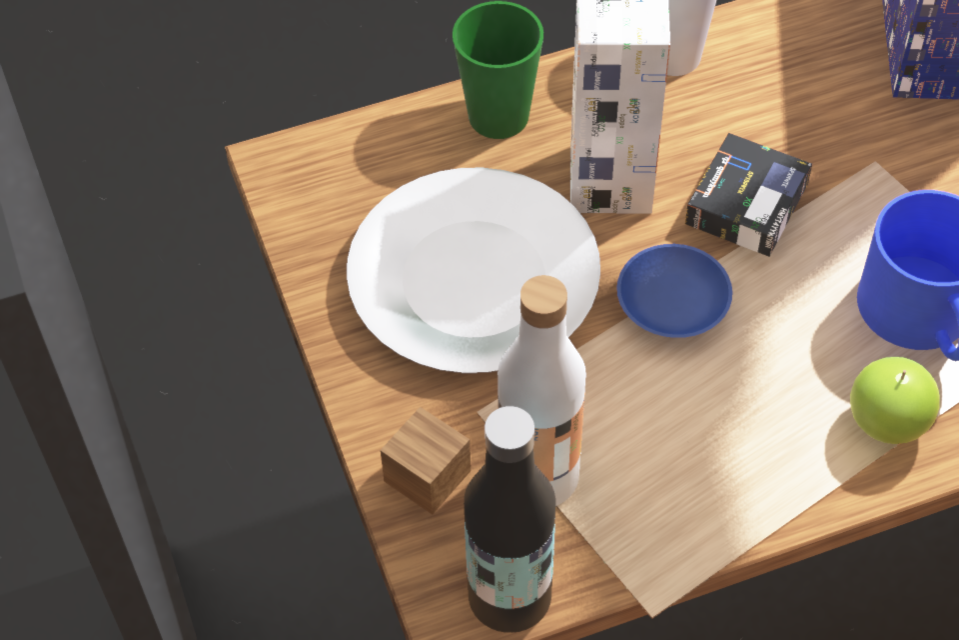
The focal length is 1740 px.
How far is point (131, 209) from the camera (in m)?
2.270
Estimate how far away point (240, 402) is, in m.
2.100
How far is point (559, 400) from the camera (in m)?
1.168
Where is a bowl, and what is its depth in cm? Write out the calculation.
Location: (674, 290)
Edge pixels: (617, 291), (731, 291)
Apparent size = 731 − 617 = 114 px
Physical size ≈ 9.0 cm
Distance = focal length × physical size ÷ apparent size = 1740 × 9.0 ÷ 114 = 137.4 cm
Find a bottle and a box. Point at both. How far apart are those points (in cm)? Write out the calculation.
Bottle: at (509, 528), depth ≈ 111.1 cm
Box: at (748, 194), depth ≈ 141.3 cm
Gap across the image ≈ 30.7 cm
Depth gap = 141.3 − 111.1 = 30.2 cm
Straight-line distance = √(gap across the image² + depth gap²) = √(30.7² + 30.2²) = 43.1 cm
